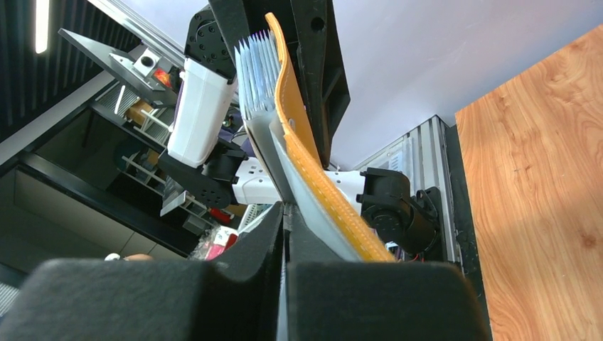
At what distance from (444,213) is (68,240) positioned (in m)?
4.621

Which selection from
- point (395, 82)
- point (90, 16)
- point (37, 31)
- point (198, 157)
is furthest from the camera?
point (90, 16)

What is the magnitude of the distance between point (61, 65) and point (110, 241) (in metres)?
2.180

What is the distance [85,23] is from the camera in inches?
133.14

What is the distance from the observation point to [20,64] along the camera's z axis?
2777 mm

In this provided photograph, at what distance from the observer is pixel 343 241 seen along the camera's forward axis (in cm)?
8.7

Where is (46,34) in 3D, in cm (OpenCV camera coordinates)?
(-232.1, -123.7, 279.1)

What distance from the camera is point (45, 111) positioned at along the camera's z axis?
11.657ft

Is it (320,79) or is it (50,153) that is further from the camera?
(50,153)

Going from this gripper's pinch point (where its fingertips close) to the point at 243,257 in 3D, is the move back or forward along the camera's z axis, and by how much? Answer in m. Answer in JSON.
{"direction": "back", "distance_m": 0.069}

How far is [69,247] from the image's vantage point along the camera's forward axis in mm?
3772

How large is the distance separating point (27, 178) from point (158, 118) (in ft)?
5.312

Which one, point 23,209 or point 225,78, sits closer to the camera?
point 225,78

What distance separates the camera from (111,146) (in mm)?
4357

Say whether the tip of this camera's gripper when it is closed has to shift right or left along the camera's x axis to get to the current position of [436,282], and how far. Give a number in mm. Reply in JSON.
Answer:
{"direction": "right", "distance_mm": 21}

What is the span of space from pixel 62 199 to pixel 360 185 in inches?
171.40

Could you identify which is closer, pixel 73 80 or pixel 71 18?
pixel 71 18

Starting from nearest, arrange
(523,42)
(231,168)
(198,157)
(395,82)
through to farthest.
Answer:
1. (198,157)
2. (231,168)
3. (523,42)
4. (395,82)

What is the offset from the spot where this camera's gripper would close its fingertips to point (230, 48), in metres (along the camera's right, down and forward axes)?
(-0.036, -0.093, 0.037)

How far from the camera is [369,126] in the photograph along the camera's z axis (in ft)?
2.419

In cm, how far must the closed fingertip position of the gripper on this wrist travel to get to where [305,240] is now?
5.5

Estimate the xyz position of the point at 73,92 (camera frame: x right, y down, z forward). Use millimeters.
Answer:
(-2877, -972, 3872)

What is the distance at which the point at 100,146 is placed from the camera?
4.252 meters

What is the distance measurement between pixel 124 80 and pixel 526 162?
72.7 cm

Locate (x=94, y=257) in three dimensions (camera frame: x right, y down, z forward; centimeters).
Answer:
(-261.1, 114.0, 388.4)

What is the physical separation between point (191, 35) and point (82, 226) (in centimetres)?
446.0

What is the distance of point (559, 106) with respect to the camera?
0.438m
